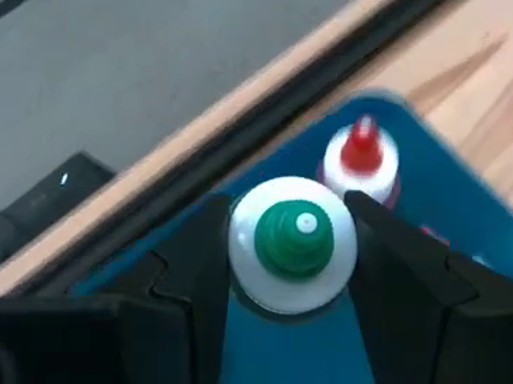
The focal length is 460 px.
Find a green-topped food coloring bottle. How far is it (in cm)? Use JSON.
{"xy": [293, 244], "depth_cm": 8.2}
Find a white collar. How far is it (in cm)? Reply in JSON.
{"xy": [250, 258], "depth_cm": 8.8}
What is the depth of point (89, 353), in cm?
3.6
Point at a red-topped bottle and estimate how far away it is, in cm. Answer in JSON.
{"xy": [360, 155], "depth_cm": 15.8}
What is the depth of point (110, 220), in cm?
26.3
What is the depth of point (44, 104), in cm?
139.9
